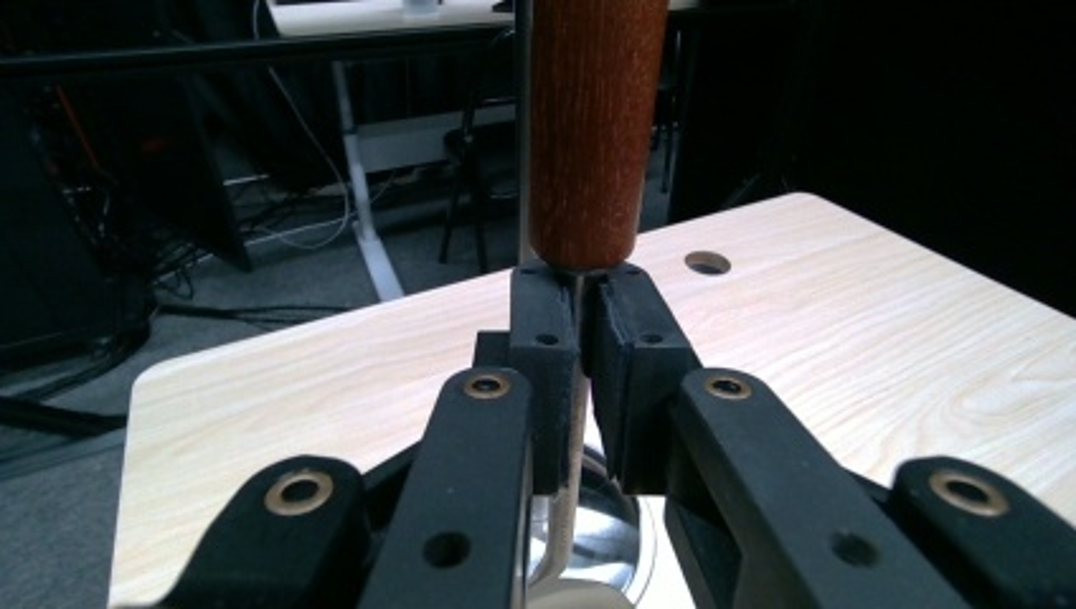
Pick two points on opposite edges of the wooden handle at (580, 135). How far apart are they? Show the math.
True size ≈ 1.9 cm
Edge pixels: (531, 135), (648, 135)
Size in the image = 648 − 531 = 117 px
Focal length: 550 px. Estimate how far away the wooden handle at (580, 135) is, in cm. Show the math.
Distance = focal length × true size / size in the image = 550 × 1.9 / 117 = 8.9 cm
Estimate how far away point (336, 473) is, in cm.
6.2
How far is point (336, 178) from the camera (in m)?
2.118
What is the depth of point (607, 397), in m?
0.091
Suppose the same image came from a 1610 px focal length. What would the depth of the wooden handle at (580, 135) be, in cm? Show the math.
Distance = focal length × true size / size in the image = 1610 × 1.9 / 117 = 26.1 cm
